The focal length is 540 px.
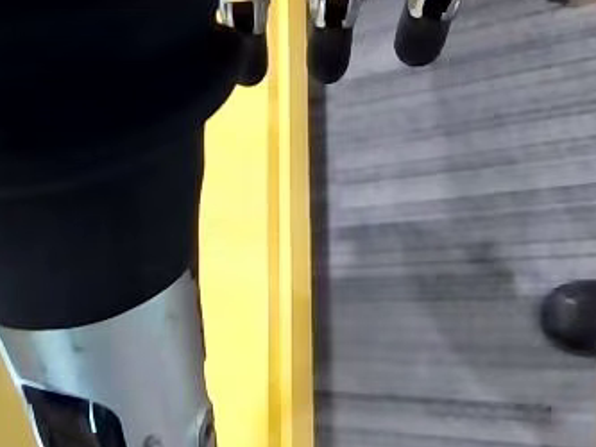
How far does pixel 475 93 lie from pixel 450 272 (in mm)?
200

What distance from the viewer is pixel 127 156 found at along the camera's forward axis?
49 mm

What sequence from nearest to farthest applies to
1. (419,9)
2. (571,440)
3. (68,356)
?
(68,356) < (419,9) < (571,440)

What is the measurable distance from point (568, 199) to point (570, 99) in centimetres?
10.4

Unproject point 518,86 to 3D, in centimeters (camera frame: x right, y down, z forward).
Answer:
(23.4, -14.8, 59.5)

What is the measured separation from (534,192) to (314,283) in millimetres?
258

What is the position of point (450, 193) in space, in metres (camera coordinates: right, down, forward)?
(0.166, -0.034, 0.610)

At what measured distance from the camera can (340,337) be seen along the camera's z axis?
0.637 m

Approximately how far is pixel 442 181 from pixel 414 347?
0.185 metres

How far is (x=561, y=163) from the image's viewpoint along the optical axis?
0.570 m

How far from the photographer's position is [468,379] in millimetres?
580

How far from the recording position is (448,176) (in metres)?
0.612

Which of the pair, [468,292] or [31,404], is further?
[468,292]

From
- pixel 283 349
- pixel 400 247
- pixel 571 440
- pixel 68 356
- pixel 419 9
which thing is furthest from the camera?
pixel 400 247

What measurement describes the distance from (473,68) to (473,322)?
0.914 ft

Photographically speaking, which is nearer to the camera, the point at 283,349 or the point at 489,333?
the point at 283,349

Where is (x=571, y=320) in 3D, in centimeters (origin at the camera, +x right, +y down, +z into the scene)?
(25.9, 9.1, 54.5)

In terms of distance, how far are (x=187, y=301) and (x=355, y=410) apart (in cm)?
59.5

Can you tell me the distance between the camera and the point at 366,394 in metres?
0.618

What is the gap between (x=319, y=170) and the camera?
675 mm

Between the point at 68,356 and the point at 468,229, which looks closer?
the point at 68,356

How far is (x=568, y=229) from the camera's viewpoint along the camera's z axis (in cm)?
56.1

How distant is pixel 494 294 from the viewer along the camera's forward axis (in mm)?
580
